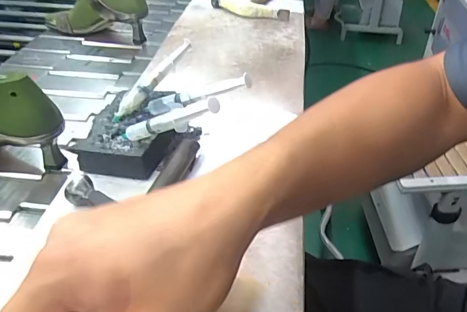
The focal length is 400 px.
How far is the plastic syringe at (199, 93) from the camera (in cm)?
43.8
